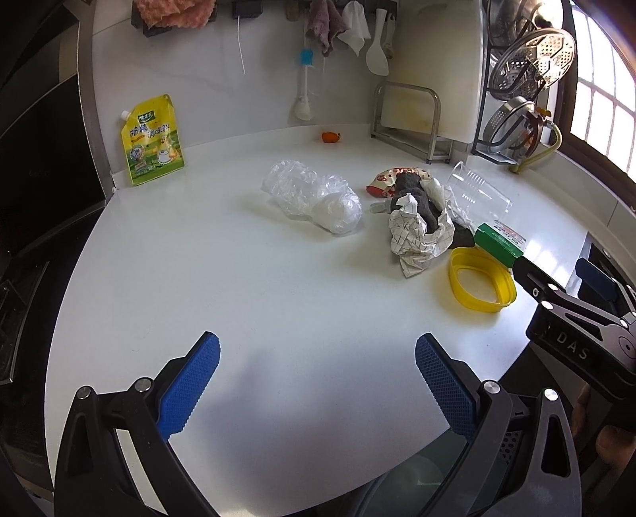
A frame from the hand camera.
In the depth comparison of pixel [406, 75] and pixel [512, 307], the closer one is pixel [512, 307].
Between pixel [343, 395] and pixel [512, 307], the distance is 7.3 inches.
Pixel [370, 288] appears at a camera distance of 7.9 inches.
Of pixel [428, 120] and pixel [343, 395], the one farther from the camera is pixel [428, 120].
Measured from the camera, pixel [347, 443] is 4.4 inches away.
From the lens, pixel [210, 383] is about 5.4 inches away.
The segment joining pixel [428, 120] and pixel [347, 443] has a length of 21.8 inches.
The vector from pixel [210, 383] to pixel [406, 75] has a length of 25.8 inches.
